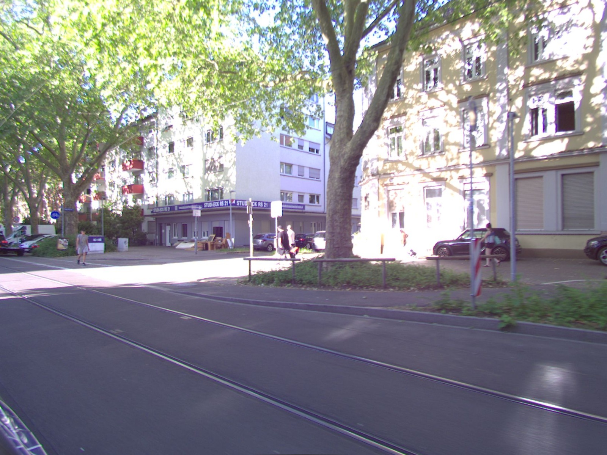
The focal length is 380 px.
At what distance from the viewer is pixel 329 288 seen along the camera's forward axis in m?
9.97

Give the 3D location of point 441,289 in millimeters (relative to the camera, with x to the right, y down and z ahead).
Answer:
(3389, 1470, 9315)

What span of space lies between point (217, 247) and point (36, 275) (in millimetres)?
17420

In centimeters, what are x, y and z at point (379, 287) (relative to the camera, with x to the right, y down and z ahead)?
(195, 150, 977)

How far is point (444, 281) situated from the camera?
979 cm

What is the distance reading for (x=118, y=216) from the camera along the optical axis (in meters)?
42.7

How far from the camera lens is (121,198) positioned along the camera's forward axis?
49324 mm

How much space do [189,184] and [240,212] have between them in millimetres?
9356

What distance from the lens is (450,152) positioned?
20549 mm

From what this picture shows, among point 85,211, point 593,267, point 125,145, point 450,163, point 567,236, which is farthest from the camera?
point 85,211

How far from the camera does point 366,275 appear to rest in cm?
1007

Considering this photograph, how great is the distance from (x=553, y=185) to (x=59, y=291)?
19717 millimetres

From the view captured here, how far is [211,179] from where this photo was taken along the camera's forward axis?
35853mm

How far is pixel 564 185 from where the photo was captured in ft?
56.6

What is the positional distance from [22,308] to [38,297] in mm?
1723

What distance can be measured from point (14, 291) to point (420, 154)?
63.7ft

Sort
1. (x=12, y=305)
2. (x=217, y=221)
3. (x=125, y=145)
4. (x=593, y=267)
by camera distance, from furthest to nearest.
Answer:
1. (x=217, y=221)
2. (x=125, y=145)
3. (x=593, y=267)
4. (x=12, y=305)

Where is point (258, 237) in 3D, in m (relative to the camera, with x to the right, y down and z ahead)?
(-3.73, 0.78, 31.65)

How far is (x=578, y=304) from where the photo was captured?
6331 millimetres

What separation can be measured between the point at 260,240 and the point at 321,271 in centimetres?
2040

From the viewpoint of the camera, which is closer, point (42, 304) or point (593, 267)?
point (42, 304)

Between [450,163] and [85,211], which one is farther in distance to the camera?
[85,211]

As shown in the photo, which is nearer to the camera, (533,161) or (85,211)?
(533,161)
